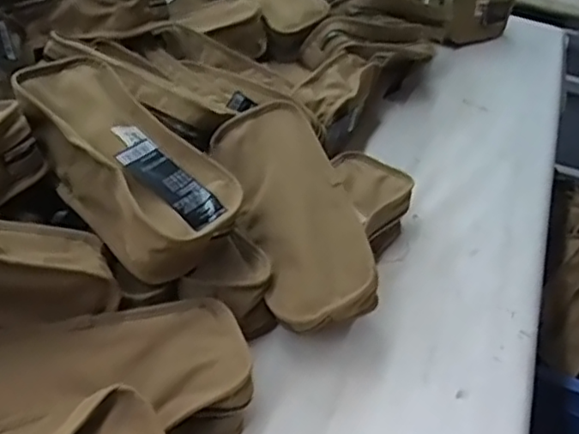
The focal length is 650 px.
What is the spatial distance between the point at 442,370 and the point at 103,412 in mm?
269

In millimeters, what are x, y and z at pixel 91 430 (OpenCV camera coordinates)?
(-106, 114, 348)

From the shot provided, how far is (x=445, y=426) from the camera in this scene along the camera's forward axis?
46.2 cm

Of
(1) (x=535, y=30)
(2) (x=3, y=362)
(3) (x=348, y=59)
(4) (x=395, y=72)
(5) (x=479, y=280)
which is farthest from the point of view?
(1) (x=535, y=30)

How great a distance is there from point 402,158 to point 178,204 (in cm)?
43.0

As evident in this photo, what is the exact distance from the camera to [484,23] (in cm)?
123.5

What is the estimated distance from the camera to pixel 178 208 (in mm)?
454

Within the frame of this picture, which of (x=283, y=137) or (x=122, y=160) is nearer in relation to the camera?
(x=122, y=160)

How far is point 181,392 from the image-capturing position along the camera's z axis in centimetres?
41.0

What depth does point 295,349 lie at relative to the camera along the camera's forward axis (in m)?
0.51

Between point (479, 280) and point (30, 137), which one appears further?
point (479, 280)

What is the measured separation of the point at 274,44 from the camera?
0.89 m

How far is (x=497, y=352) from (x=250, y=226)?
8.91 inches

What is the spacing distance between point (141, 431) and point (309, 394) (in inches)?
5.86

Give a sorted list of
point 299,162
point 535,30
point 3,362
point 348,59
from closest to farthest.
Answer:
point 3,362
point 299,162
point 348,59
point 535,30

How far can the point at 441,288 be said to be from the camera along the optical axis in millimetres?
579

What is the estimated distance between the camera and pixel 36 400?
391mm

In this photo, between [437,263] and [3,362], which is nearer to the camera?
[3,362]

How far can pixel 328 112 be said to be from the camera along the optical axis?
686 millimetres

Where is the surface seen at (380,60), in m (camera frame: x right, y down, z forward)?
(0.124, -0.214, 0.884)

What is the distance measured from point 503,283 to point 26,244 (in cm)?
40.7

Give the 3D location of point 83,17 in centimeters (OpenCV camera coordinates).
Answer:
(-21.3, -20.7, 67.3)

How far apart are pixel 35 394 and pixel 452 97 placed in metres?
0.75
